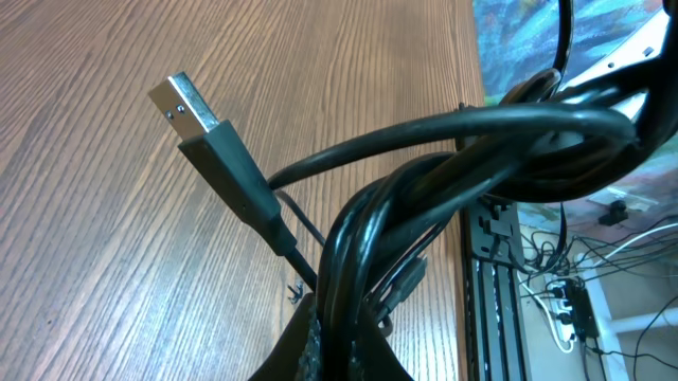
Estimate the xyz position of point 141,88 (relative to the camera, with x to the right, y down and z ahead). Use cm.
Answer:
(-23.4, -12.1, 40.2)

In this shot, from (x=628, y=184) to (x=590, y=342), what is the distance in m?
0.637

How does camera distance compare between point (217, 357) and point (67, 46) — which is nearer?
point (217, 357)

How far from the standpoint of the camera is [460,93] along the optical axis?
55.9 centimetres

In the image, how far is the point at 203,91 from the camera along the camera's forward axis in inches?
16.63

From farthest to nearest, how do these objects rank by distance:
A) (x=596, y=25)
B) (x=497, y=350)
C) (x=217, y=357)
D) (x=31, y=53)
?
1. (x=596, y=25)
2. (x=31, y=53)
3. (x=497, y=350)
4. (x=217, y=357)

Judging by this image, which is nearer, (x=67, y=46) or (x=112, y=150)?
(x=112, y=150)

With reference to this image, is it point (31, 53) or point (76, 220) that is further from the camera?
point (31, 53)

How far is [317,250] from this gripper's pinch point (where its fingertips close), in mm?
271

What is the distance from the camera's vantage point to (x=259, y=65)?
1.538 feet

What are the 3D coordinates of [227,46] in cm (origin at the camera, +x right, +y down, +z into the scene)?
(-15.5, -19.9, 47.0)

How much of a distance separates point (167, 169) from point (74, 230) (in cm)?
9.8

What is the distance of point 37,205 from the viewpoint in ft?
1.022

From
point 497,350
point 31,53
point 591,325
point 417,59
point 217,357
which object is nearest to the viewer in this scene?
point 217,357

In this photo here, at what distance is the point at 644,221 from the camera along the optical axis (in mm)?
1285

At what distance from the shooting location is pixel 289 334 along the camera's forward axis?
0.070m

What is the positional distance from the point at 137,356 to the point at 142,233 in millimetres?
108

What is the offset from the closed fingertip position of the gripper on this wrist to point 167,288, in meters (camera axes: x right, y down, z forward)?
(-0.154, 0.054, 0.213)

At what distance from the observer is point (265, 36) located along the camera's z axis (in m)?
0.500

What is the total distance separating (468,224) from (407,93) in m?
0.228

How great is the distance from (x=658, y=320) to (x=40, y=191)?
1758 mm

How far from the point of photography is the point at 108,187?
0.337 meters

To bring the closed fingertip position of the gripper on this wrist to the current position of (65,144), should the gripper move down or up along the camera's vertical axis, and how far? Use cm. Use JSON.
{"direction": "up", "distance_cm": 8.1}

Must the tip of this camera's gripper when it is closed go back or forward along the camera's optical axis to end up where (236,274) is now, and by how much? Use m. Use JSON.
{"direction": "forward", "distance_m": 0.235}

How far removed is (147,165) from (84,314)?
0.150 m

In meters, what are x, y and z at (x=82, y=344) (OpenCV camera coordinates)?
(-0.206, 0.122, 0.272)

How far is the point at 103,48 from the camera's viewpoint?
41.4cm
